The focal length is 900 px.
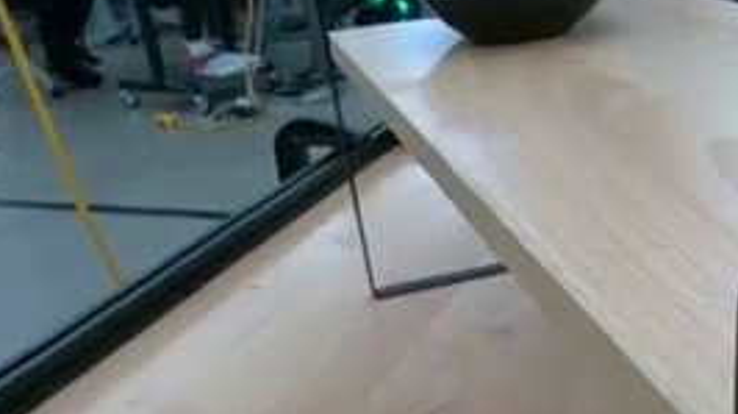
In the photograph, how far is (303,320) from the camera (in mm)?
516

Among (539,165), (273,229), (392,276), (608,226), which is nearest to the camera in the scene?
(608,226)

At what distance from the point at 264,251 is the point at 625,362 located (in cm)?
47.6

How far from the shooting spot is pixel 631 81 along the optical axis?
325 mm

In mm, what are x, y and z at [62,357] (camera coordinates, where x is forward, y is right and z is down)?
(494, -157, 79)

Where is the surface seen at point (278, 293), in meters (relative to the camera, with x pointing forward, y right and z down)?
(0.557, -0.052, 0.053)

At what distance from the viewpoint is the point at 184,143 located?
3979 mm

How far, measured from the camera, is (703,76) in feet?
1.055

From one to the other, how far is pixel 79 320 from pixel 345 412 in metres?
0.178

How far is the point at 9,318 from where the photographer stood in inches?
102.59

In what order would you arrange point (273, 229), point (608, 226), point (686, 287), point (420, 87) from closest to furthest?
point (686, 287) → point (608, 226) → point (420, 87) → point (273, 229)

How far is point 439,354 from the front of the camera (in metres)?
0.457

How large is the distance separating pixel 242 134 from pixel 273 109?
202mm

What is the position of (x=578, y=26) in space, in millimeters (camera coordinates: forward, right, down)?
(420, 98, -84)

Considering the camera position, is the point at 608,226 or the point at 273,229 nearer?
the point at 608,226

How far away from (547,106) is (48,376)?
30.9 cm

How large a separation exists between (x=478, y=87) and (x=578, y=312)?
0.174 meters

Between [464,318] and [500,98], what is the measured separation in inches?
7.51

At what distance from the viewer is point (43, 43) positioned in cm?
422.8

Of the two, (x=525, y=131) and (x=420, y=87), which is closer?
(x=525, y=131)

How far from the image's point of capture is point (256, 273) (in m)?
0.590

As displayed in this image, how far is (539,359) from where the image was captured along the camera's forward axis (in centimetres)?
43.5

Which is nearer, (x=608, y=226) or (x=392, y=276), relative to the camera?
(x=608, y=226)
